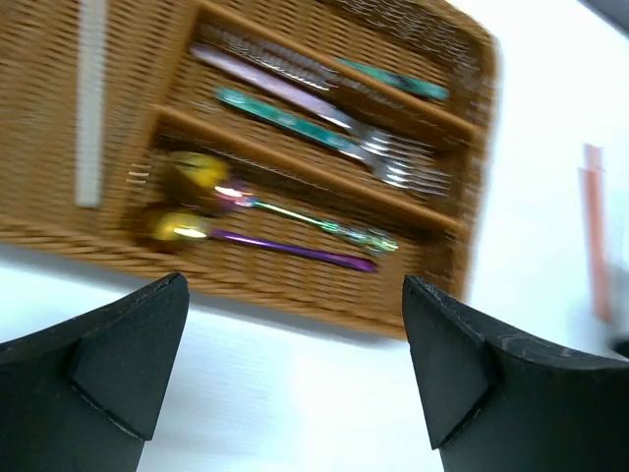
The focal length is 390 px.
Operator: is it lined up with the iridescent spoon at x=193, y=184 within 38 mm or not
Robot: no
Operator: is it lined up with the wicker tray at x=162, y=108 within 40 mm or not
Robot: no
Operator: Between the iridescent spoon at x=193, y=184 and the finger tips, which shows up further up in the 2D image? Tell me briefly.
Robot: The iridescent spoon at x=193, y=184 is further up in the 2D image.
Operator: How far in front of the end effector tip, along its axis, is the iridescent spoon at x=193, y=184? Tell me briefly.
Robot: 116 mm in the pointing direction.
